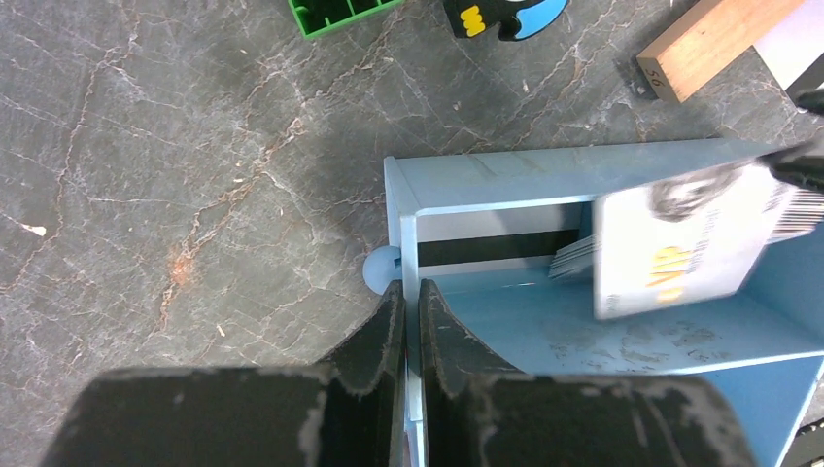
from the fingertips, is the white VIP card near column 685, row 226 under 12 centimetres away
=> yes
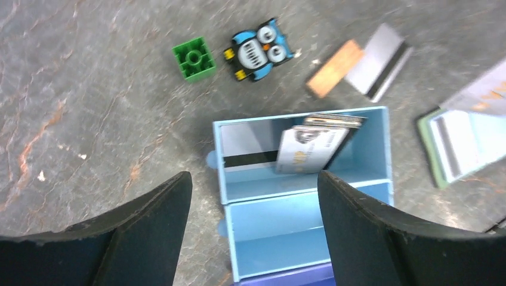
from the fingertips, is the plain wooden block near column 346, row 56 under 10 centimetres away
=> no
